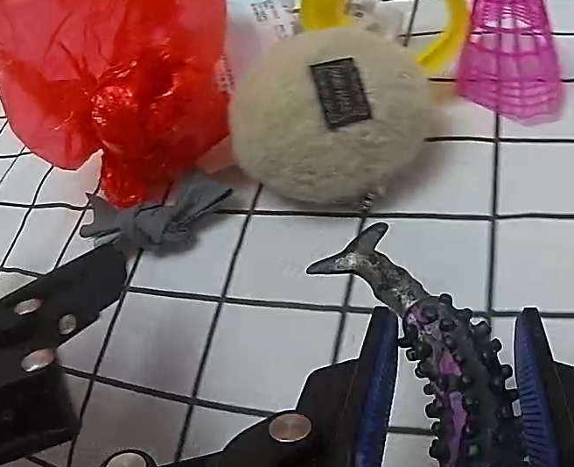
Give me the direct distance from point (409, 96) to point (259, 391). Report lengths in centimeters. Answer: 10.9 cm
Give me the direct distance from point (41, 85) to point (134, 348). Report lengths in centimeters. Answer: 10.5 cm
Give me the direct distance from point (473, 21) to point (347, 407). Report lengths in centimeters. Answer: 16.3 cm
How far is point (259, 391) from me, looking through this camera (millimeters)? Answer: 166 mm
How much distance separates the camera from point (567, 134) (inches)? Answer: 7.3 in
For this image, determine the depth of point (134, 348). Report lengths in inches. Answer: 7.6 in
